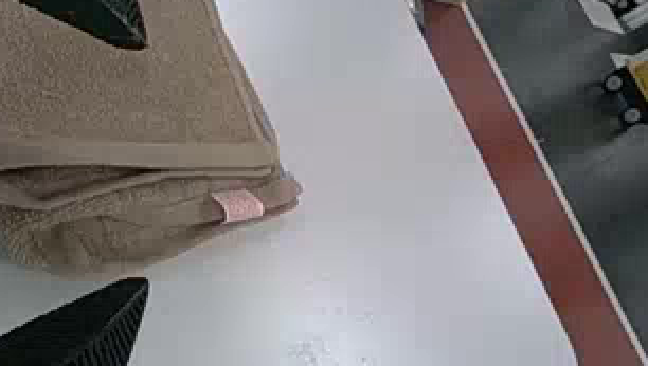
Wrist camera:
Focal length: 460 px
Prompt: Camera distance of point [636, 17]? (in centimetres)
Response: 743.0 centimetres

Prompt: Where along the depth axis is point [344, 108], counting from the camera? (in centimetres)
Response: 39.5 centimetres

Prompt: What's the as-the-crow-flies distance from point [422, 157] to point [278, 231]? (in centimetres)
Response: 19.5 centimetres

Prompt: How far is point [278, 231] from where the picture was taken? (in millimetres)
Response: 303 millimetres

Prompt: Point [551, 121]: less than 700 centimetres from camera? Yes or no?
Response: yes

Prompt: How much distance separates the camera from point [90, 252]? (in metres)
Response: 0.214 metres

